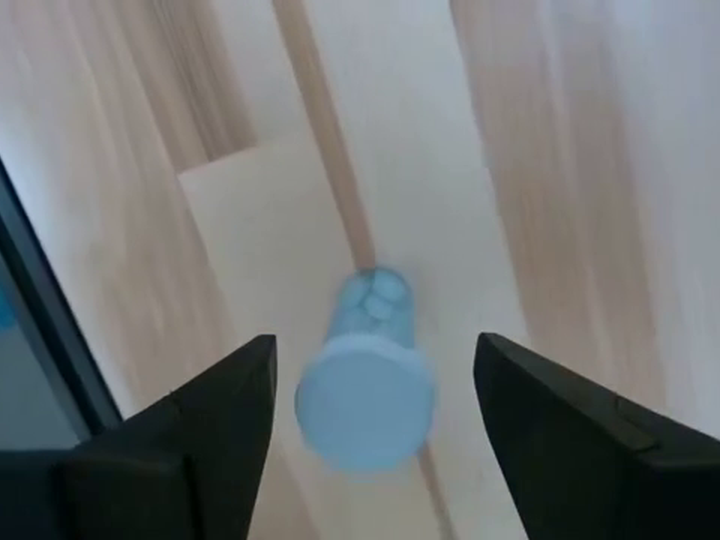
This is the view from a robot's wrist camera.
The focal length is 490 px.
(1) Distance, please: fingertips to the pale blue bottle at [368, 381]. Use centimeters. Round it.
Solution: ~2cm
